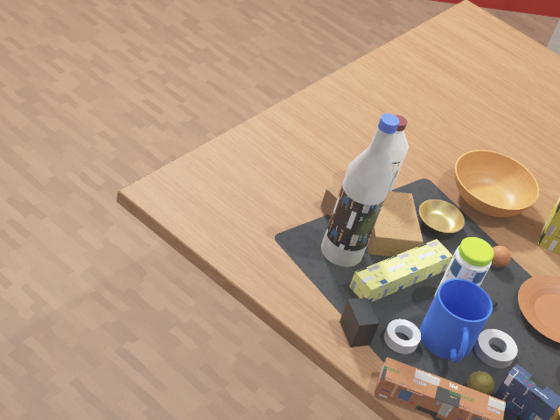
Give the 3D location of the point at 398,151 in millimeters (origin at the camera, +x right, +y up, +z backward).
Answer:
(213, 105, -1822)

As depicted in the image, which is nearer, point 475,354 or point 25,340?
point 475,354

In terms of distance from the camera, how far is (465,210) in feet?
6.386

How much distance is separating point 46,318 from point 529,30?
103.81 inches

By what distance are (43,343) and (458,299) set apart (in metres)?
1.349

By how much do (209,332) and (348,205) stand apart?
3.992 feet

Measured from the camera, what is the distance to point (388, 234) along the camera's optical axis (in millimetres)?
1781

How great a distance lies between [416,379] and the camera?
156.3 centimetres

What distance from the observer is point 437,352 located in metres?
1.655

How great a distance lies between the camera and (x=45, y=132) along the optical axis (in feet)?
10.672

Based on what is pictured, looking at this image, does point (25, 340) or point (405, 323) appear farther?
point (25, 340)

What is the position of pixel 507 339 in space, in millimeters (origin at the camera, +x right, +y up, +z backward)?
(380, -217, -1694)

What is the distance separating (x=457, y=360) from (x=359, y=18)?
2763mm

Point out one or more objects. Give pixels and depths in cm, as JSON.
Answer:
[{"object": "box", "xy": [395, 227], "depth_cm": 179.9}, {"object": "bowl", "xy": [495, 183], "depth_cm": 201.3}]

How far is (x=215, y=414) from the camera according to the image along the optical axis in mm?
2611

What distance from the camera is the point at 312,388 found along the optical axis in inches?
107.85

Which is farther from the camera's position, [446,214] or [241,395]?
[241,395]

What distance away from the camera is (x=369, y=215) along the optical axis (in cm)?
168.4
